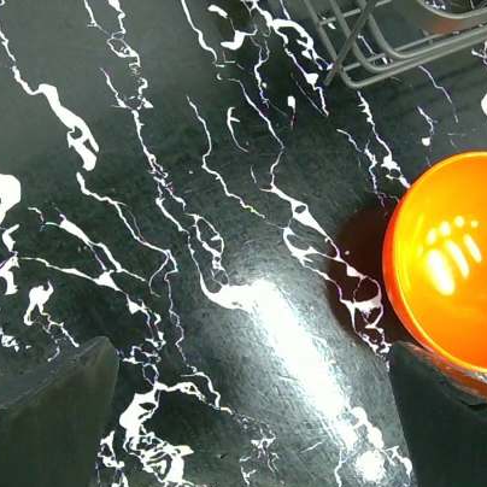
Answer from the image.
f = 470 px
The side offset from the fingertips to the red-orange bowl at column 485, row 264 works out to 12.9 centimeters right.
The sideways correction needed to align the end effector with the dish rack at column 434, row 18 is 7.1 centimeters right.
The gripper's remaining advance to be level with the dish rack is 12.3 centimeters.
